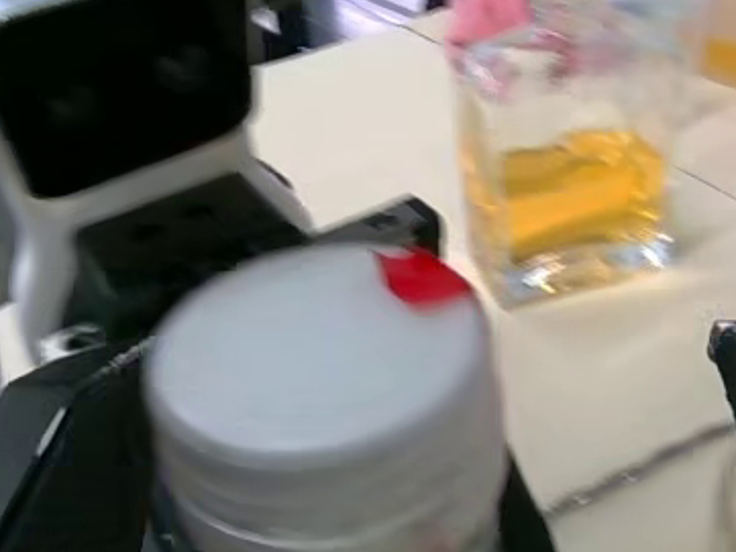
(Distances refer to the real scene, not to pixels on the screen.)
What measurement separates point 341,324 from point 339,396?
10mm

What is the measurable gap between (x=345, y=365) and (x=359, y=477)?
0.039 feet

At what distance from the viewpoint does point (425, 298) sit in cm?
9.1

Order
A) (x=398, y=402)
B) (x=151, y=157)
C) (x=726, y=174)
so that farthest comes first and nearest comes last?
(x=726, y=174)
(x=151, y=157)
(x=398, y=402)

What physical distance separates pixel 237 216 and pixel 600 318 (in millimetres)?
270

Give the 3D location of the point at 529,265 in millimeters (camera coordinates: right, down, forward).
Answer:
(77, -5, 387)

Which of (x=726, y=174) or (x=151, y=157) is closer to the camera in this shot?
(x=151, y=157)

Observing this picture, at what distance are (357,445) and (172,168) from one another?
2.95 inches

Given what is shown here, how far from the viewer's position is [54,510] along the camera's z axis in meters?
0.066

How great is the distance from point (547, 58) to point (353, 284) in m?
0.292

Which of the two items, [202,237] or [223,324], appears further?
[202,237]

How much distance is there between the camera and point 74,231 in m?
0.137

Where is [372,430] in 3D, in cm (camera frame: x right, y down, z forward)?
(0.0, 1.5, 7.9)

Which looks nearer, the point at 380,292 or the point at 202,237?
the point at 380,292

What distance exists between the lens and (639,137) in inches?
14.28

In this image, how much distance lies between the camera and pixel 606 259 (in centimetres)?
39.2

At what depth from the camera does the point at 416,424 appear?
80mm

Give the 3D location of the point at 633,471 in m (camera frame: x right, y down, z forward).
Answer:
(0.099, 0.074, 0.298)

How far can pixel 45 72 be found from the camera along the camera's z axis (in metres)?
0.108

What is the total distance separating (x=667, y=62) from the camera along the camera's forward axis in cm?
35.3

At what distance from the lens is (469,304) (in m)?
0.091

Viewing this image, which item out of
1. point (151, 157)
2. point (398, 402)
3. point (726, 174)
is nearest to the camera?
point (398, 402)

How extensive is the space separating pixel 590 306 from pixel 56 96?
31.4cm
